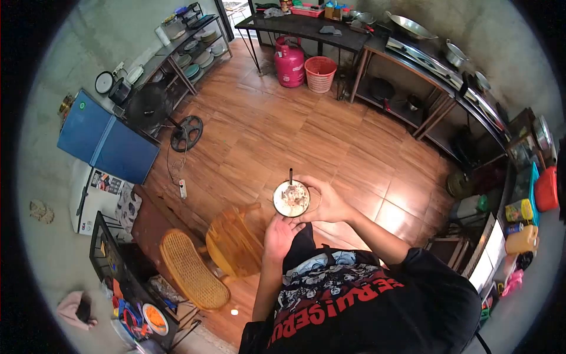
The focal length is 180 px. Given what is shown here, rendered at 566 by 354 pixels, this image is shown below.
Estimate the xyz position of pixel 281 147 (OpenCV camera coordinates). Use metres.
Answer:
(-0.129, -0.295, 1.704)

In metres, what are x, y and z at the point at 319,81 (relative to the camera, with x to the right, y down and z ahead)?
(0.237, -0.950, 1.589)

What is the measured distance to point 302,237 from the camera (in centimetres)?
80.3

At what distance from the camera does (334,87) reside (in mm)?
1759

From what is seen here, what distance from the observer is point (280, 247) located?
46.3 cm

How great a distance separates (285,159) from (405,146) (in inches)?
48.27

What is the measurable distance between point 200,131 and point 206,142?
17.3cm

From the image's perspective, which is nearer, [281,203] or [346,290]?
[346,290]

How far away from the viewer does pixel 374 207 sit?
1503 millimetres

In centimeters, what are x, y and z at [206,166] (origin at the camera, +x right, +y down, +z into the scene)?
(-88.7, -12.1, 167.7)

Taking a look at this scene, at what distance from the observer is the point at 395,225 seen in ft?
4.683

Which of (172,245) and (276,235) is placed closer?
(276,235)

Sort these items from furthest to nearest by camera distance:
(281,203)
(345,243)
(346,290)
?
1. (345,243)
2. (281,203)
3. (346,290)

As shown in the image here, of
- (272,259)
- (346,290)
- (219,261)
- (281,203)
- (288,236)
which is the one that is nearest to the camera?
(346,290)

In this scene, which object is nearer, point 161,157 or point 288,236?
point 288,236

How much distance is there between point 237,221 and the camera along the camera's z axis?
110.9 centimetres

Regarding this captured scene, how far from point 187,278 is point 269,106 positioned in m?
1.734

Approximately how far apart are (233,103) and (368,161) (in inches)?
61.81

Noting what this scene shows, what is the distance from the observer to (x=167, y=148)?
1.760 m

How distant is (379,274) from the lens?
273 mm

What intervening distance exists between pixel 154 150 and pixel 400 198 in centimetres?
269.6

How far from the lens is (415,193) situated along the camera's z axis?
1.461 m

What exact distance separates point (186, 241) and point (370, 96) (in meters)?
1.993
